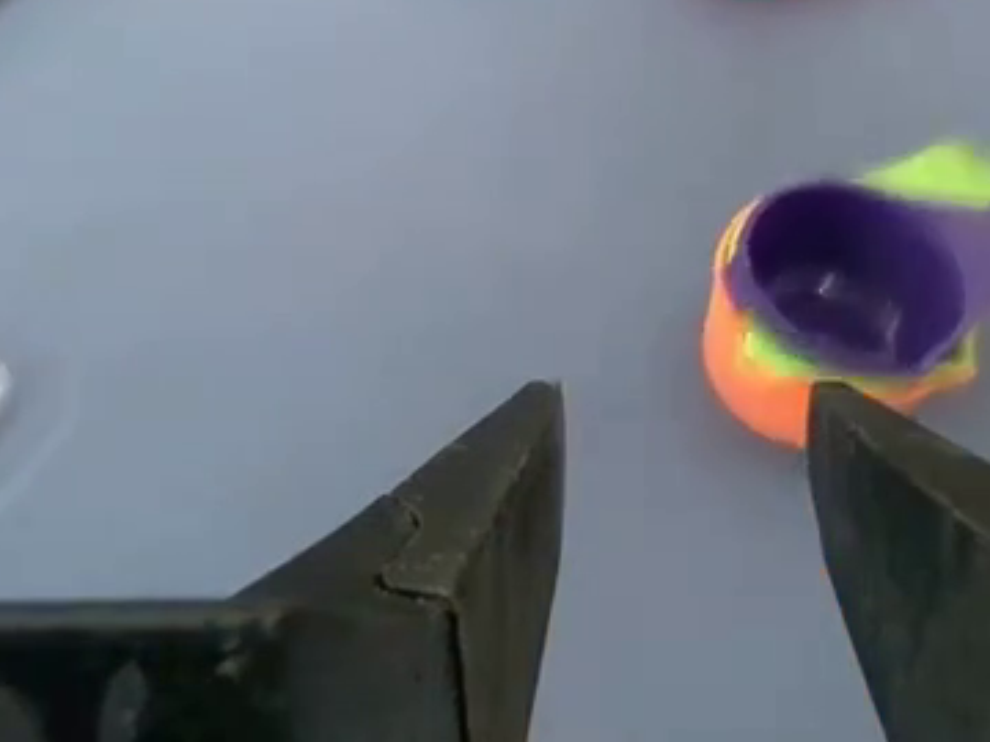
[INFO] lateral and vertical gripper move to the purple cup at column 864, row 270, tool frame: Right 8cm / down 6cm.
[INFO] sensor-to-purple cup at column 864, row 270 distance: 32cm.
